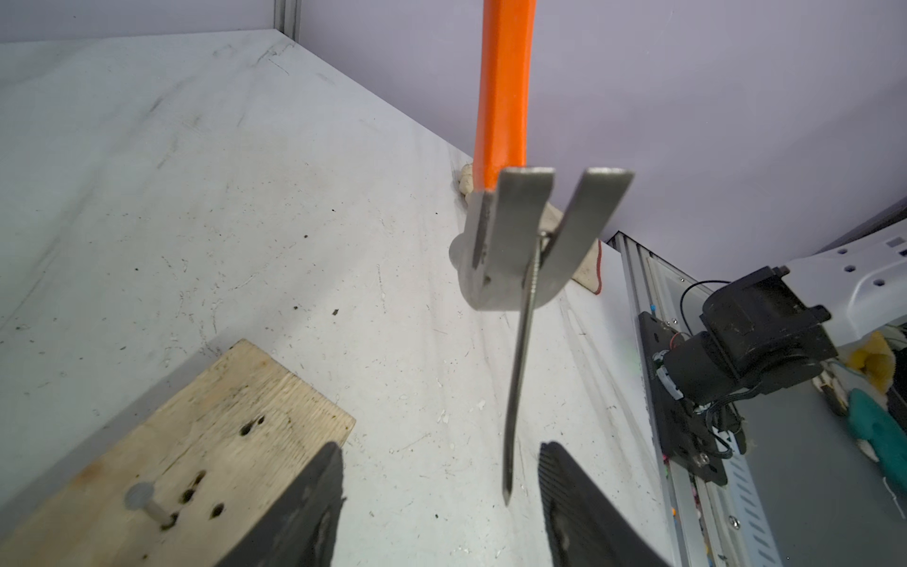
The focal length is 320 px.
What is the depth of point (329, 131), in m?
0.427
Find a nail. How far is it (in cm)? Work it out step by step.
Position in the image: (137, 501)
Edge pixels: (128, 490), (176, 517)
Size in pixels = sqrt((176 - 128)^2 + (517 - 490)^2) = 55 px
True size ≈ 2.2 cm
Depth = focal length * true size / size in pixels = 320 * 2.2 / 55 = 12.8 cm
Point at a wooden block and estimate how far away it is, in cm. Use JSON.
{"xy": [225, 445], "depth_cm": 15.0}
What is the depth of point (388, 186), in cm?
40.6
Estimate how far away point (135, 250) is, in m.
0.228
